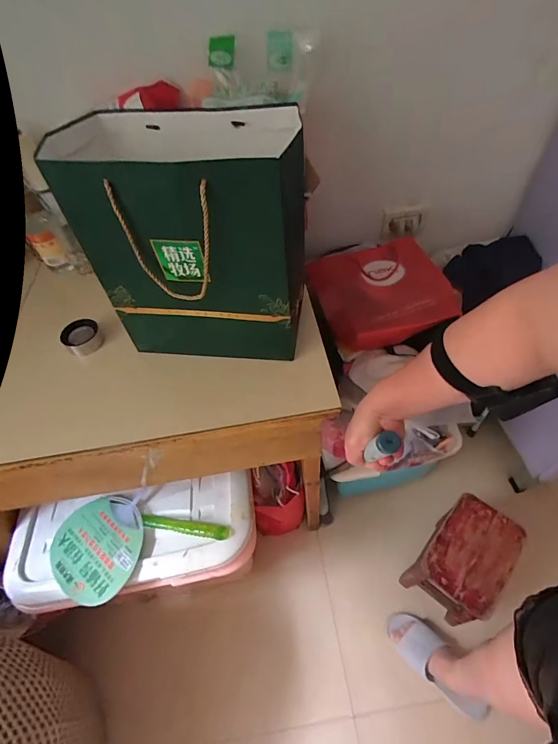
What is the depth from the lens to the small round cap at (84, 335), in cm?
68.4
